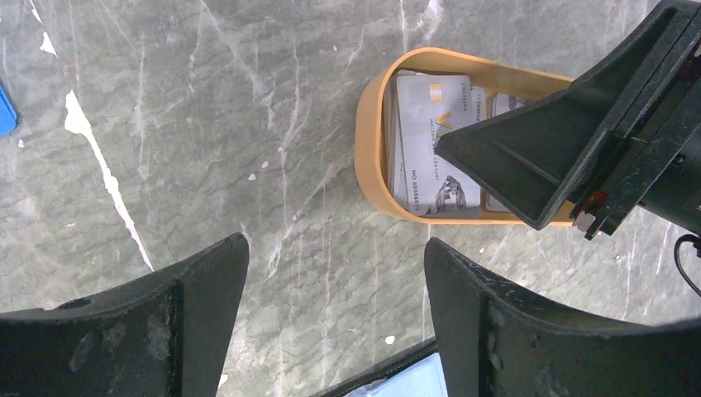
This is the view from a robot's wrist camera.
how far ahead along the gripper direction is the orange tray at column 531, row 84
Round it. 14 centimeters
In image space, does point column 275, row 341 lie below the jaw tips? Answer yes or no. yes
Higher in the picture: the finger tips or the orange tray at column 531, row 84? the orange tray at column 531, row 84
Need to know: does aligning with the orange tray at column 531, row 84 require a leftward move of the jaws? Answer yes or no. no
